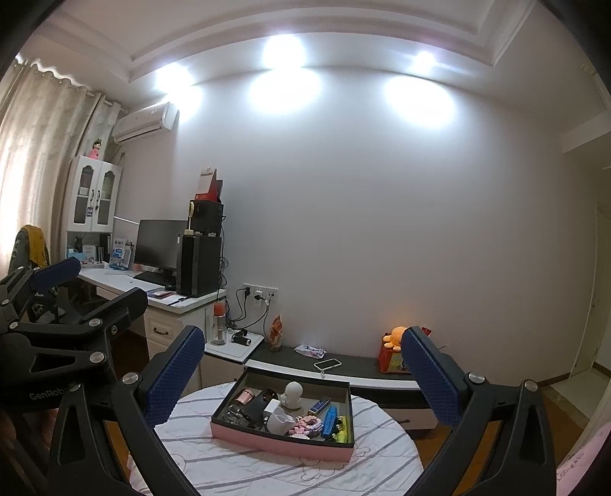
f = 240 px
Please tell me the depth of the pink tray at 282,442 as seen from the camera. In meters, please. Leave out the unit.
0.34

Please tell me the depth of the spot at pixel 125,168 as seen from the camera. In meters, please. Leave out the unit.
1.80

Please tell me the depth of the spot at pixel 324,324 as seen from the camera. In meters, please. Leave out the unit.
1.52

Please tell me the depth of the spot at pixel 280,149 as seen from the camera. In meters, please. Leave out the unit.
1.51

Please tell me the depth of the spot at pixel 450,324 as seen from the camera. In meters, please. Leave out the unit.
1.36

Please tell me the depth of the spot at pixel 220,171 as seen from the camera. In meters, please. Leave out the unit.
1.59

